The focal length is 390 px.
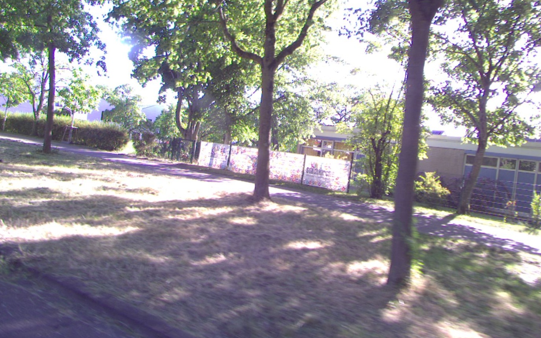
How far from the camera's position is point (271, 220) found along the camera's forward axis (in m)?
8.26

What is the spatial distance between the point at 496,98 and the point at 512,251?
7.24m

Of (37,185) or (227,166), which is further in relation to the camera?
(227,166)

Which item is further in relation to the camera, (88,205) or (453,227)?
(453,227)

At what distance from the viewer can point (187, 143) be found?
83.8ft

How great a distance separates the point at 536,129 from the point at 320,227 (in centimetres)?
1137

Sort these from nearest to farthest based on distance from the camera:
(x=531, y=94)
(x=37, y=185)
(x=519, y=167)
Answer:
1. (x=37, y=185)
2. (x=531, y=94)
3. (x=519, y=167)

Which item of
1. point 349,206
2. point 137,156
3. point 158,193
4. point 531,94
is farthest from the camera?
point 137,156

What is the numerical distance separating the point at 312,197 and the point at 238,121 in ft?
30.9

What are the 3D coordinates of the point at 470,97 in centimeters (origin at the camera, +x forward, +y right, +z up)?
(1438, 773, 266)

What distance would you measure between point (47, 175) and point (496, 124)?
16778 mm

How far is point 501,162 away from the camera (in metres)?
22.3

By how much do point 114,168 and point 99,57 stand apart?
7.18 metres

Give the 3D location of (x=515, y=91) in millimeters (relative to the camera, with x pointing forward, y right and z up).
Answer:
(12736, 8444, 2552)

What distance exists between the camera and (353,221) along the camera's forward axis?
9.62 meters

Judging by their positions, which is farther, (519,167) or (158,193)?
(519,167)

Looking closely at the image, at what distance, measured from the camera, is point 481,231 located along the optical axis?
1093 centimetres

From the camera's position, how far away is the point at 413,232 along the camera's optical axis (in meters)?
4.47

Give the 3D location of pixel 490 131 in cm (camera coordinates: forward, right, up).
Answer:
(1662, 981, 163)

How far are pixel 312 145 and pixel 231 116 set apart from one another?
7.66m

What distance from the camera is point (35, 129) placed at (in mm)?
34337

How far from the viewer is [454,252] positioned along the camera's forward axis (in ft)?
24.6

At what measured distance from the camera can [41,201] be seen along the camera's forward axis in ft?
24.4
